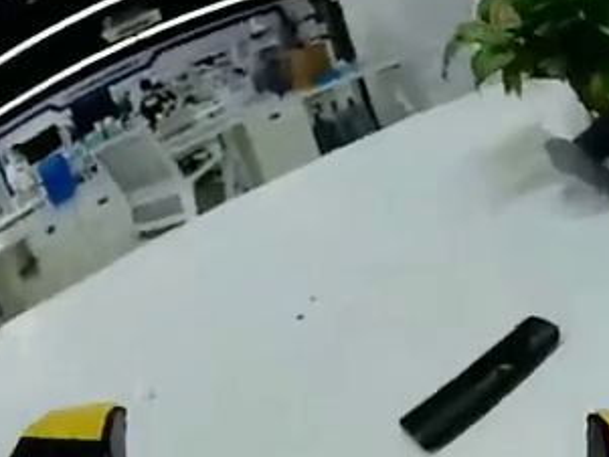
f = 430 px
For this image, determine the depth of pixel (x=601, y=61). A rough figure will do.
=> About 443 mm
How far does pixel (x=585, y=197) lie from the point of view of this shot? A rough figure will do.
=> About 457 mm
Pixel (x=179, y=195) and pixel (x=233, y=41): distance? A rough figure will do.
=> About 3088 mm
Tell me how far into the scene pixel (x=185, y=83) sits, measured from the camera. A rough figure will do.
=> About 4092 mm
the depth at pixel (x=484, y=395)? A rough figure will do.
=> About 285 mm
